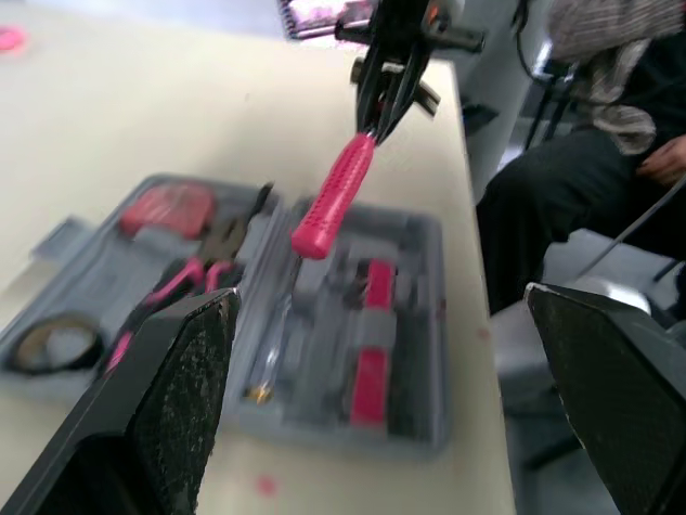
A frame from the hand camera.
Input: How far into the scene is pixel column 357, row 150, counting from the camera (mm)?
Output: Roughly 266 mm from the viewpoint.
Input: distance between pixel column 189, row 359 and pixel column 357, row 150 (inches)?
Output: Roughly 8.5 in.
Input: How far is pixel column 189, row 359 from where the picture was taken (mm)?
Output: I'd estimate 72 mm.
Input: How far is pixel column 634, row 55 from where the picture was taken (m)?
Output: Roughly 0.870 m.
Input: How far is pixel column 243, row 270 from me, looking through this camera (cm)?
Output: Roughly 27.8 cm from the viewpoint.
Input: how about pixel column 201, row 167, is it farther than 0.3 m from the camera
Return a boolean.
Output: True
